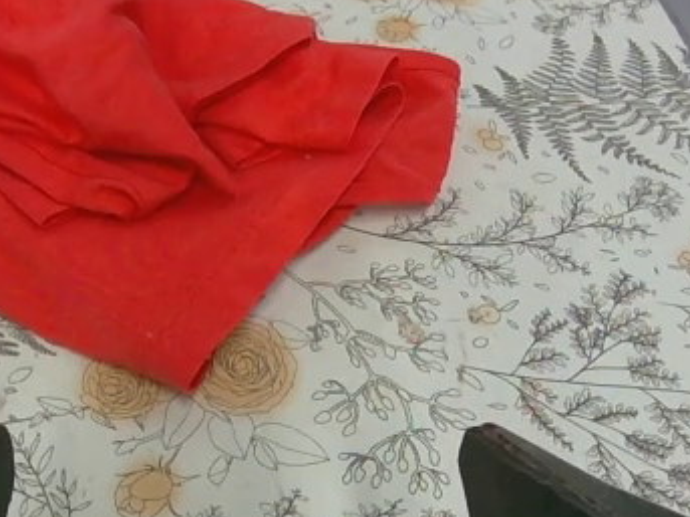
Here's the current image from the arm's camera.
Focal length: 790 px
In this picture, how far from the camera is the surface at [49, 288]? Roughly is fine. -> The surface at [49, 288] sits about 26 cm away.
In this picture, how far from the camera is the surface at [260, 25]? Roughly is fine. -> The surface at [260, 25] sits about 35 cm away.
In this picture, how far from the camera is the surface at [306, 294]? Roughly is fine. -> The surface at [306, 294] sits about 30 cm away.
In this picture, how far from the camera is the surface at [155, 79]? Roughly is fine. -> The surface at [155, 79] sits about 29 cm away.
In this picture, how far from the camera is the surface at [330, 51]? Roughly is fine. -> The surface at [330, 51] sits about 34 cm away.
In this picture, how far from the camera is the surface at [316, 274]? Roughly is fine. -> The surface at [316, 274] sits about 30 cm away.
